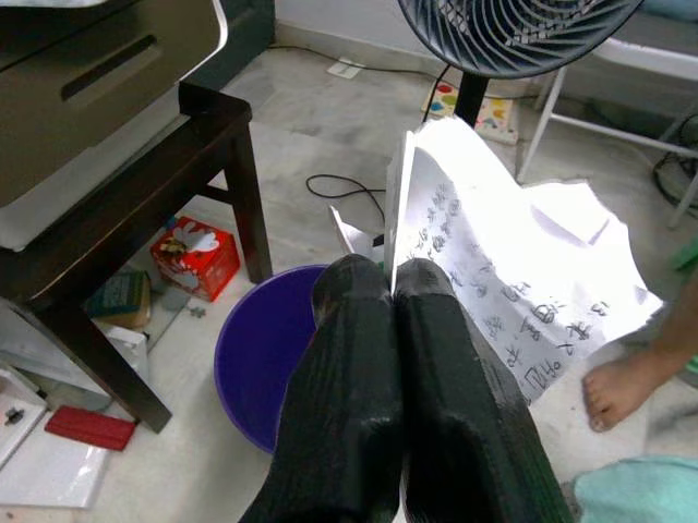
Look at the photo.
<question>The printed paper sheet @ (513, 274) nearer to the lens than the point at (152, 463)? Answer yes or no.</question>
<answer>yes</answer>
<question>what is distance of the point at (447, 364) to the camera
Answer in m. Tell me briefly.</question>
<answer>The camera is separated from the point at (447, 364) by 0.063 metres.</answer>
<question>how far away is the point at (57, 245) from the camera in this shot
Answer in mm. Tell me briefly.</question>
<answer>Along the camera's viewing axis, the point at (57, 245) is 473 millimetres out.</answer>
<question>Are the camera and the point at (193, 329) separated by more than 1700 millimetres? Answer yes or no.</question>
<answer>no</answer>
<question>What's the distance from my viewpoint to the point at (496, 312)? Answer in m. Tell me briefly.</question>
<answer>The point at (496, 312) lies at roughly 0.130 metres from the camera.</answer>
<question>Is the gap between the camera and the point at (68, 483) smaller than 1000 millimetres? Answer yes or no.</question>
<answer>yes</answer>
